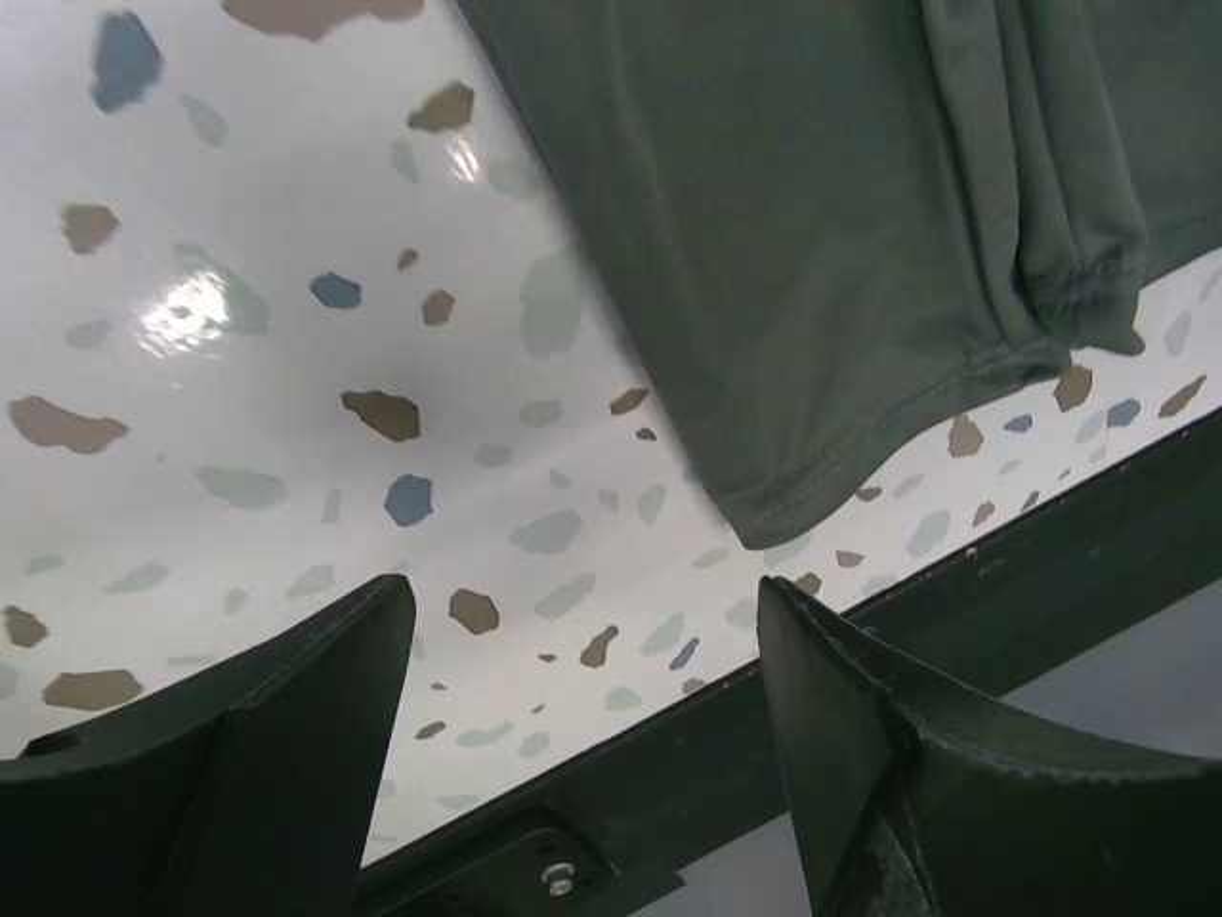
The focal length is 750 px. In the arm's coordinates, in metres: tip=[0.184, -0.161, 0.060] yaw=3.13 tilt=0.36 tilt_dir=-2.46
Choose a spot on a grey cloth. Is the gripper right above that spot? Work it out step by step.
Grey cloth: at (860, 214)
Spot straight below the gripper: (531, 447)
Error right in the image: about 0.082 m
Error up in the image: about 0.053 m
Image right, in the arm's axes = (cos(yaw), sin(yaw)) = (cos(3.13), sin(3.13)) = (-1.000, 0.012)
Image up, in the arm's axes = (-sin(yaw), cos(yaw)) = (-0.012, -1.000)
Move = error right * image right + error up * image up = 0.082 * (-1.000, 0.012) + 0.053 * (-0.012, -1.000) = (-0.083, -0.052) m
New position = tip + move = (0.184, -0.161) + (-0.083, -0.052) = (0.101, -0.213) m
Distance to move = sqrt((-0.083)^2 + (-0.052)^2) = 0.098 m
Lined up (within 0.02 m)? 0.098 >= 0.02, so no
